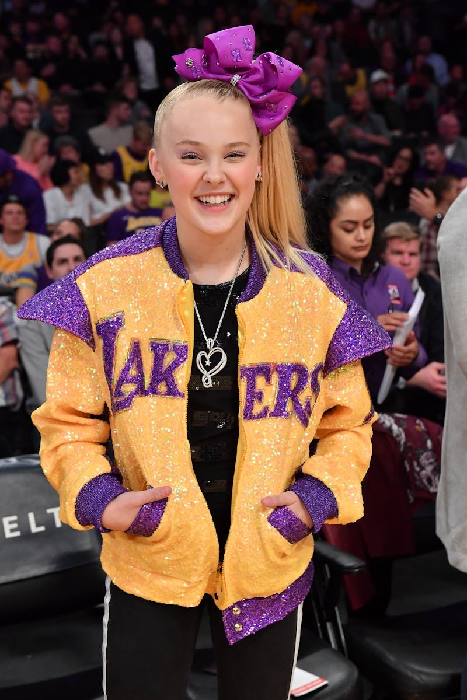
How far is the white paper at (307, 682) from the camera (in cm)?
202.5
